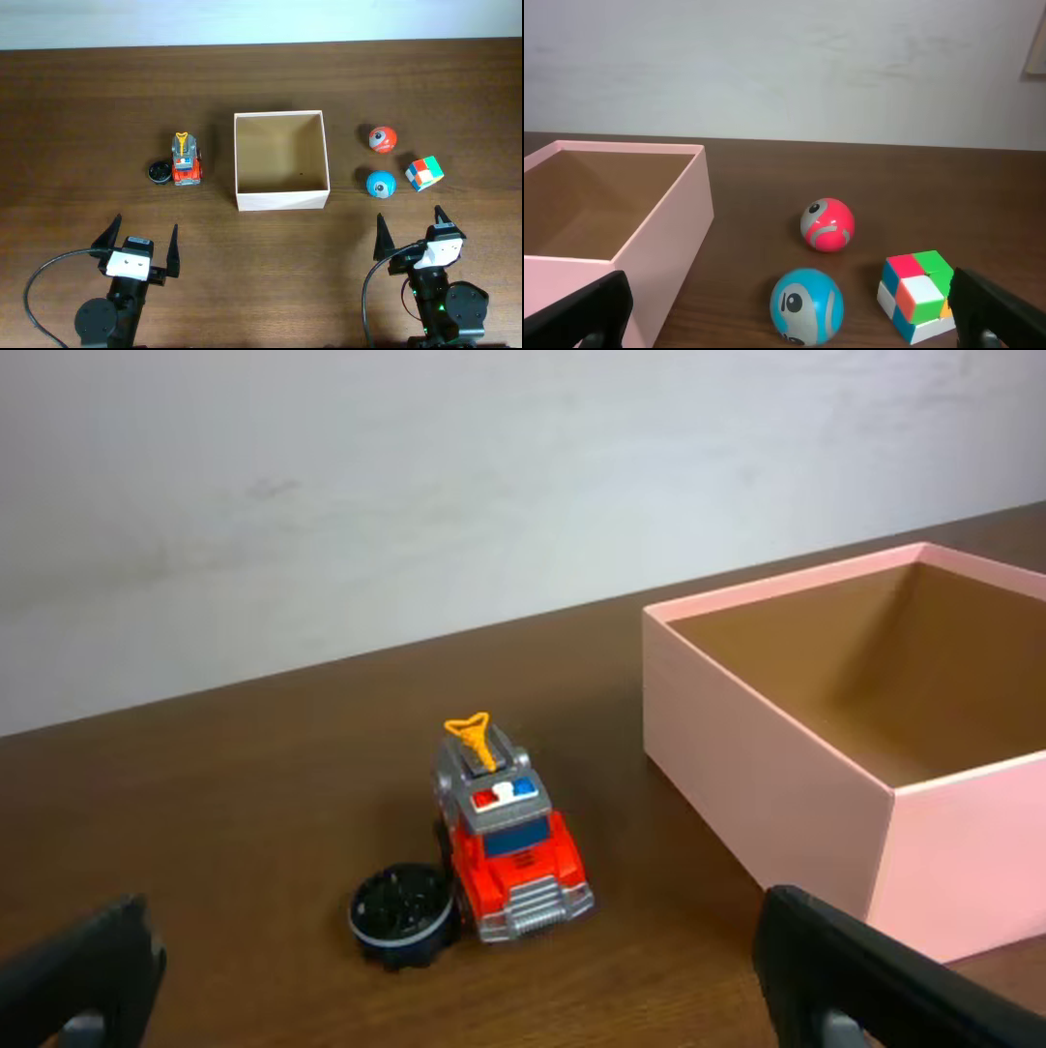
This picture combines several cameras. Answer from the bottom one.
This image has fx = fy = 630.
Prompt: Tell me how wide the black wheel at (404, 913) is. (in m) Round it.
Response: 0.05

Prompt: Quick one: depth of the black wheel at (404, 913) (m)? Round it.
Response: 0.30

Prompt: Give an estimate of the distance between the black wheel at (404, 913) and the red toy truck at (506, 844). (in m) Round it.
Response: 0.06

